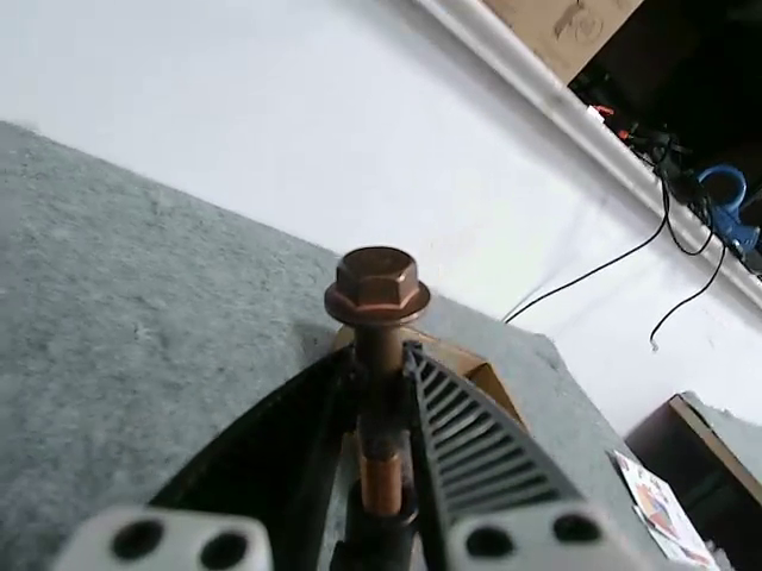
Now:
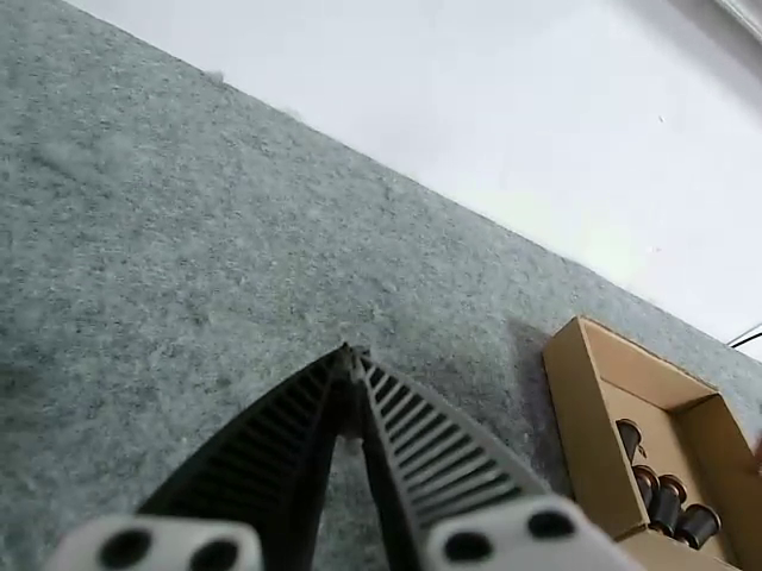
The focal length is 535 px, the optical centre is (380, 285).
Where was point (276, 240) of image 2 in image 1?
[8, 267]
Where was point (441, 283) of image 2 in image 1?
[219, 294]
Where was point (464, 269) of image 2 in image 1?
[246, 278]
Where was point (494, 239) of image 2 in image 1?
[279, 246]
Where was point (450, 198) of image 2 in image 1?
[230, 209]
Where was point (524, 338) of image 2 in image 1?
[311, 338]
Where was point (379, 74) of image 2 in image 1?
[128, 83]
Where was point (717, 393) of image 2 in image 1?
[486, 362]
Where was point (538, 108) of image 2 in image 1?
[302, 118]
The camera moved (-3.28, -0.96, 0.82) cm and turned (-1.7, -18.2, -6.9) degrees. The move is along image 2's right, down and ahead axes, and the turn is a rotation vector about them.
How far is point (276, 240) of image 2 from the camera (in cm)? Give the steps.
Same point in image 1: (8, 267)
Lens distortion: small
With the camera's turn undone = (8, 267) rotated by (1.7, 18.2, 6.9) degrees = (224, 226)
Parallax in x = 224 - 276 = -52 px
Pixels from centre = 224 - 380 = -156 px
Depth = (focal length * move right - pixels from centre * move ahead) / parallax = (535 * (-3.28) - (-156) * 0.82) / (-52) = (-1754.8 - (-127.92)) / (-52) = -1626.88 / (-52) = 31.3 cm
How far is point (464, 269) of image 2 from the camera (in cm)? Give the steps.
Same point in image 1: (246, 278)
Lens distortion: small
With the camera's turn undone = (246, 278) rotated by (1.7, 18.2, 6.9) degrees = (421, 257)
Parallax in x = 421 - 464 = -43 px
Pixels from centre = 421 - 380 = 41 px
Depth = (focal length * move right - pixels from centre * move ahead) / parallax = (535 * (-3.28) - 41 * 0.82) / (-43) = (-1754.8 - 33.62) / (-43) = -1788.42 / (-43) = 41.6 cm
